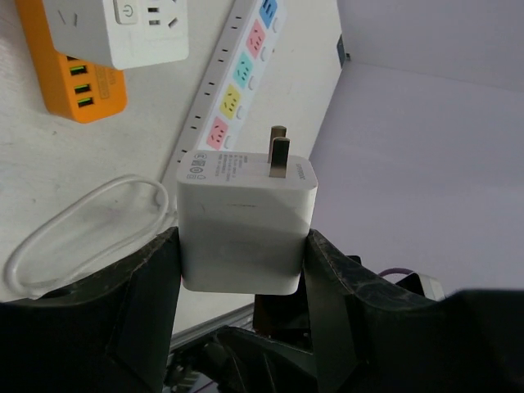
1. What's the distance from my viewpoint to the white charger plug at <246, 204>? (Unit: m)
about 0.120 m
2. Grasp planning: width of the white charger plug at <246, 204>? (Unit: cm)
about 5.2 cm
